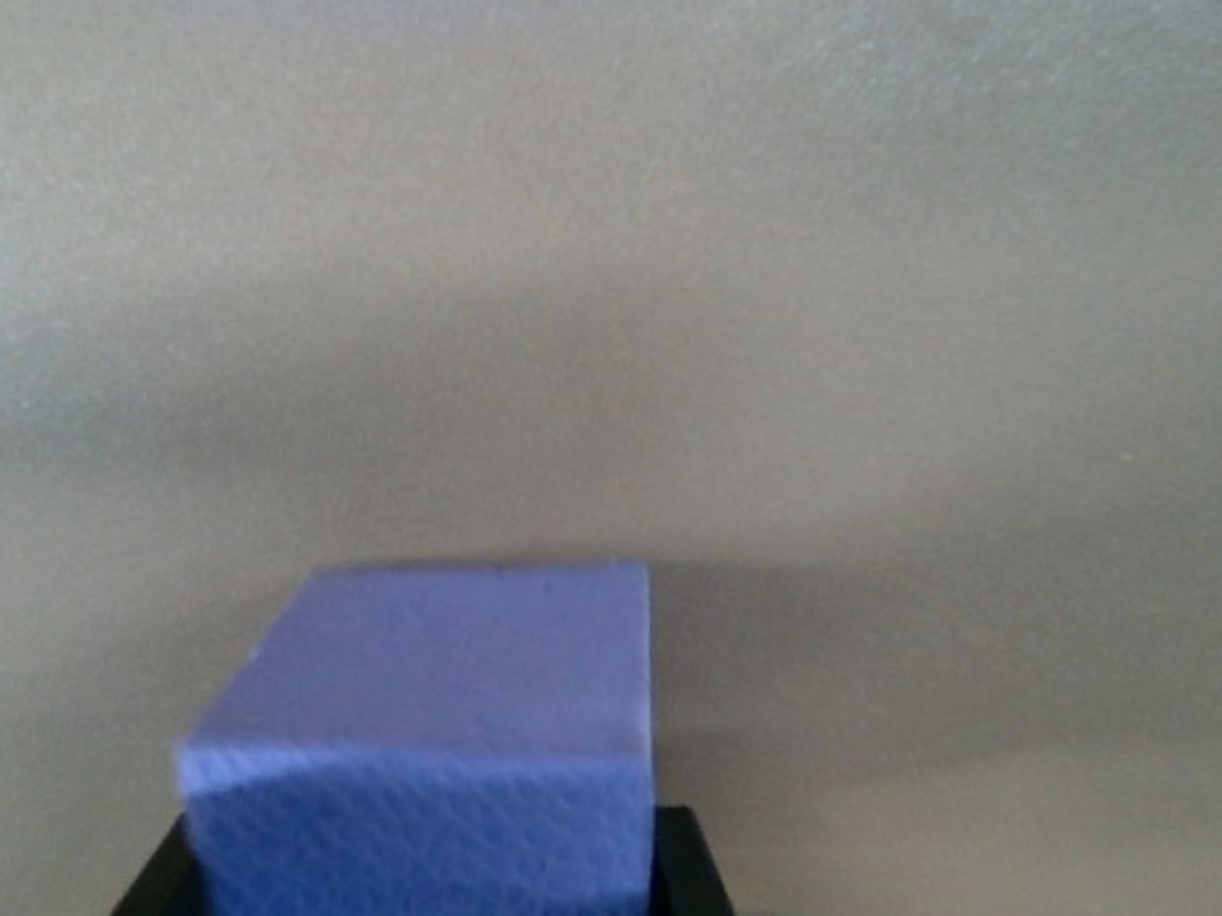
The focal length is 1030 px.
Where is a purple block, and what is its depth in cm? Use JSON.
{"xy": [421, 778], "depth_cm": 12.6}
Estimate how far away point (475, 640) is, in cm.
15.7
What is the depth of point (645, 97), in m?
0.157
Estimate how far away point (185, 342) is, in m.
0.176
